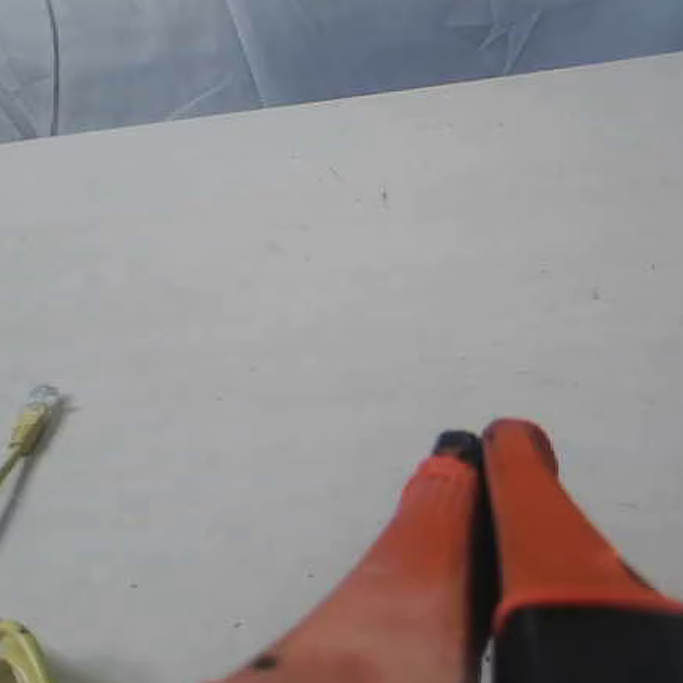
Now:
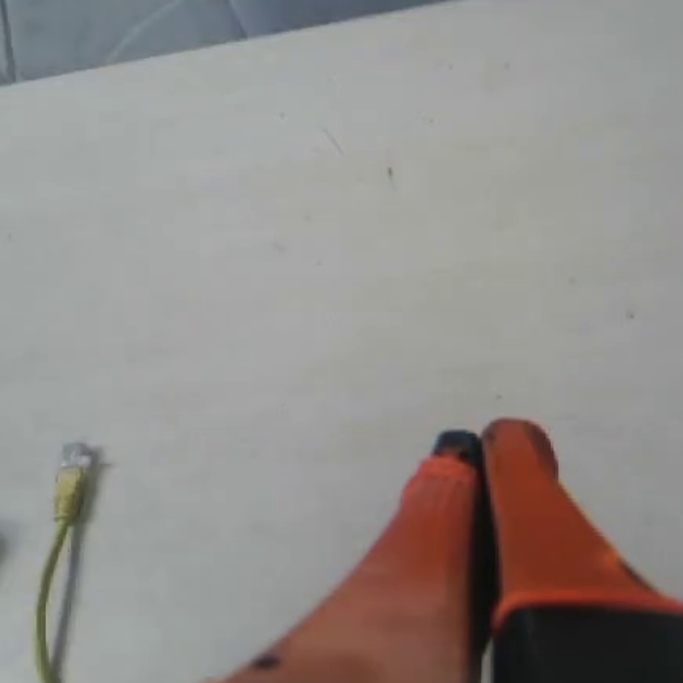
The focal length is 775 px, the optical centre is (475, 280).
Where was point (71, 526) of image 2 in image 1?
[24, 456]
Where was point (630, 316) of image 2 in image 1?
[595, 298]
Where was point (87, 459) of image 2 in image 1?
[53, 399]
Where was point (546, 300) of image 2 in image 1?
[517, 286]
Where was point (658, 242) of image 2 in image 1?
[626, 245]
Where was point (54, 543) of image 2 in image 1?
[3, 467]
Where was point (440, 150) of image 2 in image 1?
[432, 181]
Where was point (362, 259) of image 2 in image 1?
[347, 256]
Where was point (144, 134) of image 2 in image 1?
[163, 169]
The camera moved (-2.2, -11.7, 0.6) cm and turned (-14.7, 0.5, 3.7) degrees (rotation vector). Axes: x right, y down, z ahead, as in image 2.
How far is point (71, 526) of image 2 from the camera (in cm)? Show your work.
Same point in image 1: (24, 456)
Lens distortion: small
Without the rotation = (24, 456) rotated by (14.7, -0.5, -3.7) degrees = (34, 283)
Shift in y = 283 - 526 = -243 px
Pixels from centre = 283 - 280 = 3 px
Depth = (focal length * move down - pixels from centre * move ahead) / shift = (775 * (-11.7) - 3 * 0.6) / (-243) = (-9067.5 - 1.8) / (-243) = -9069.3 / (-243) = 37.3 cm
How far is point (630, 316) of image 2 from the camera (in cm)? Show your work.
Same point in image 1: (595, 298)
Lens distortion: small
Without the rotation = (595, 298) rotated by (14.7, -0.5, -3.7) degrees = (586, 88)
Shift in y = 88 - 316 = -228 px
Pixels from centre = 88 - 280 = -192 px
Depth = (focal length * move down - pixels from centre * move ahead) / shift = (775 * (-11.7) - (-192) * 0.6) / (-228) = (-9067.5 - (-115.2)) / (-228) = -8952.3 / (-228) = 39.3 cm
